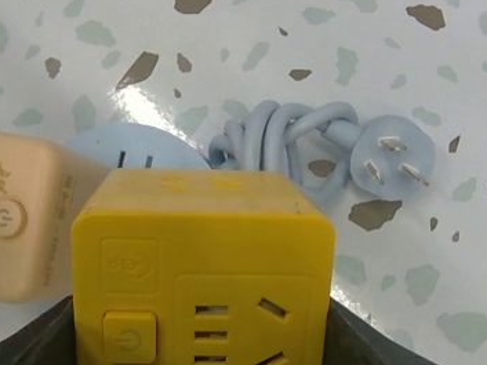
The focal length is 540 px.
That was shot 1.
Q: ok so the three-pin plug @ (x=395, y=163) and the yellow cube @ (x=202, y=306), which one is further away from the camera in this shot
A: three-pin plug
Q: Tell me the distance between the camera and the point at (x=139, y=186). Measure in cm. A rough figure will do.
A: 14
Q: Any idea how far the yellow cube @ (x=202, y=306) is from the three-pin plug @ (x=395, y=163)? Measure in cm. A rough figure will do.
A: 15
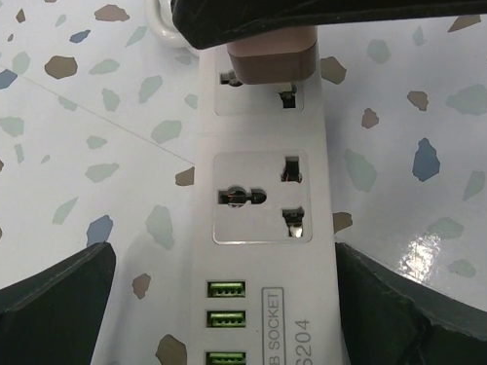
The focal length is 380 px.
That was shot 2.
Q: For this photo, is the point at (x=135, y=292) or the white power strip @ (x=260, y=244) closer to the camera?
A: white power strip @ (x=260, y=244)
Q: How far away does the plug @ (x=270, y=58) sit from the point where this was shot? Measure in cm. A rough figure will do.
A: 11
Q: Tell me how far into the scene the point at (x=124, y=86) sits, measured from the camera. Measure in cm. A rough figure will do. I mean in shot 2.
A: 19
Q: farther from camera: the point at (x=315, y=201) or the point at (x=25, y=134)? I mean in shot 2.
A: point at (x=25, y=134)
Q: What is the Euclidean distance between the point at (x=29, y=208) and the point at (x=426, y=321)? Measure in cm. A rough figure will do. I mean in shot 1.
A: 18
